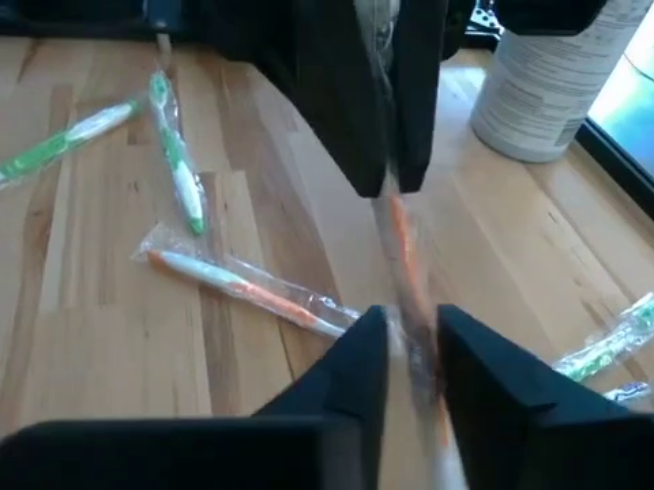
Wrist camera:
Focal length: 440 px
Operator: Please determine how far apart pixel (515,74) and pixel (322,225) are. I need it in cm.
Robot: 22.6cm
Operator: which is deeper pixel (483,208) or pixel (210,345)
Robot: Pixel (483,208)
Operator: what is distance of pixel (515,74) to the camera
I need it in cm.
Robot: 38.0cm
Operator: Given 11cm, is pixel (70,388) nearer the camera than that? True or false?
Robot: False
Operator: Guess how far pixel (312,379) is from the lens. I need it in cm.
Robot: 6.8cm
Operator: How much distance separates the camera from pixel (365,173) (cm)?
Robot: 8.6cm
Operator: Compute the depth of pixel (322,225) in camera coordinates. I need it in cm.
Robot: 34.0cm
